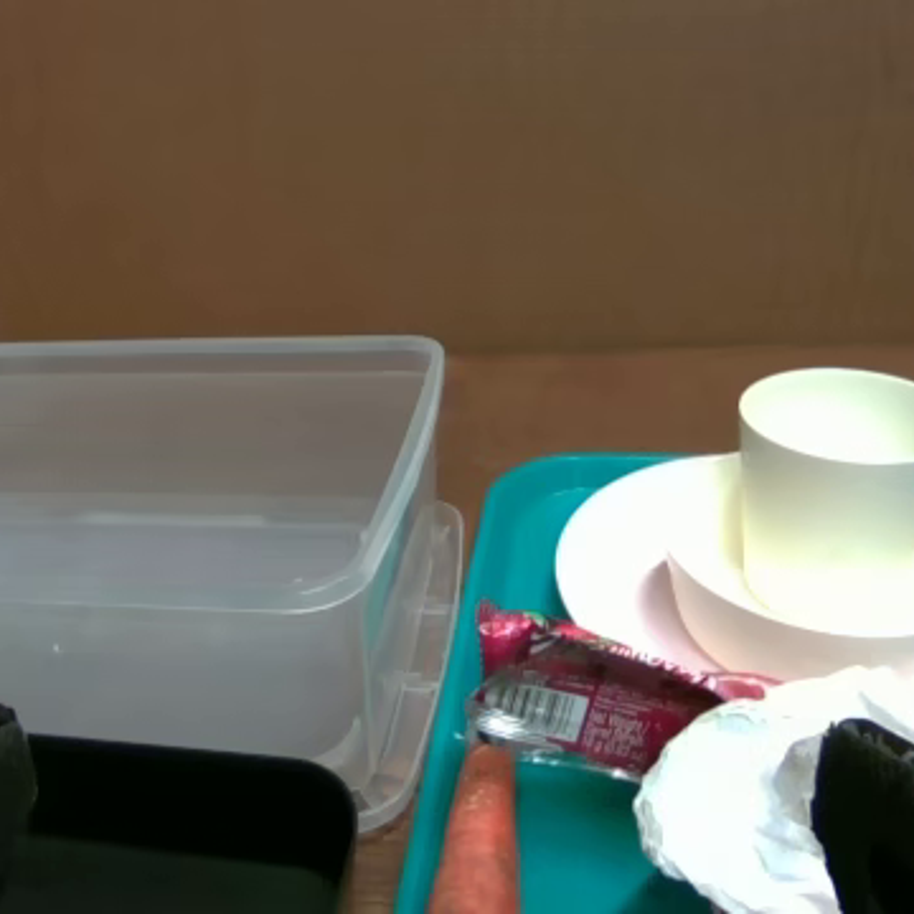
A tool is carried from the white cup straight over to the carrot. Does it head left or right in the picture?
left
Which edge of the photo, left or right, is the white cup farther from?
left
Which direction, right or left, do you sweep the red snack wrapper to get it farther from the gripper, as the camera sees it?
right
